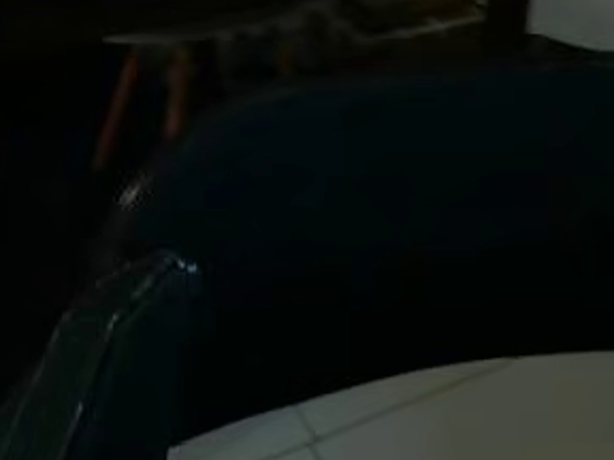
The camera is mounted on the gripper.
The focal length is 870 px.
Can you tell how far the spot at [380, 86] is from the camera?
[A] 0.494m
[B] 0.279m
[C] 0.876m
A
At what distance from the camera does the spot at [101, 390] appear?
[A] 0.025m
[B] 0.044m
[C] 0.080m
C
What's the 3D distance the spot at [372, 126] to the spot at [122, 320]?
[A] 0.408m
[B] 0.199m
A
